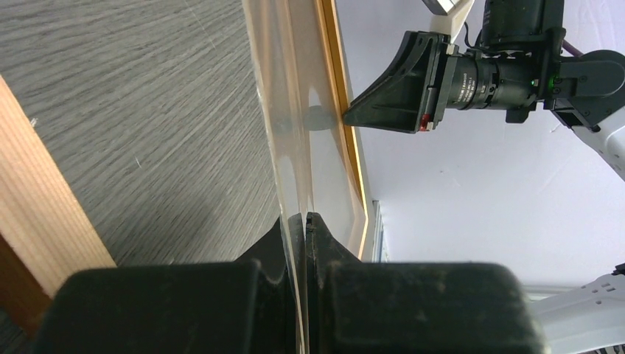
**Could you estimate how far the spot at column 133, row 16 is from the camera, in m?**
Approx. 0.112 m

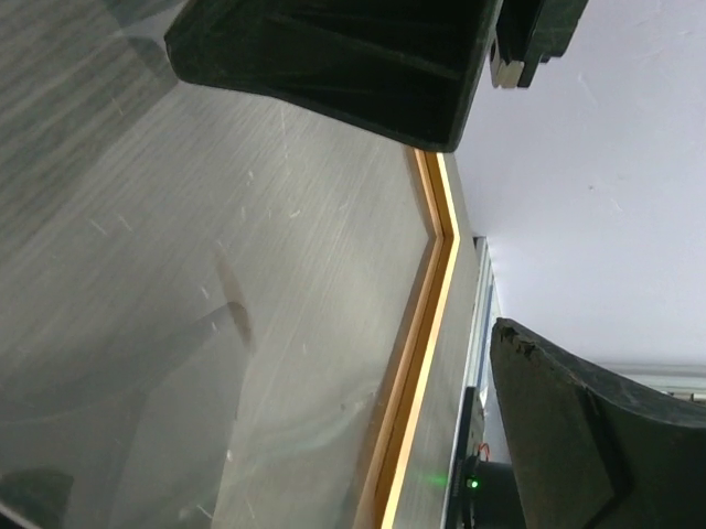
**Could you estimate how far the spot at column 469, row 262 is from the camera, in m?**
Approx. 0.527 m

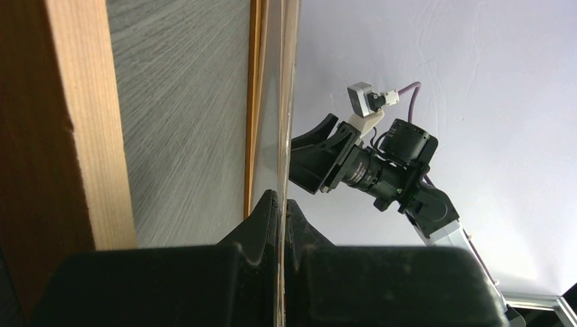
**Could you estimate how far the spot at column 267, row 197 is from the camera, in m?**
Approx. 0.131 m

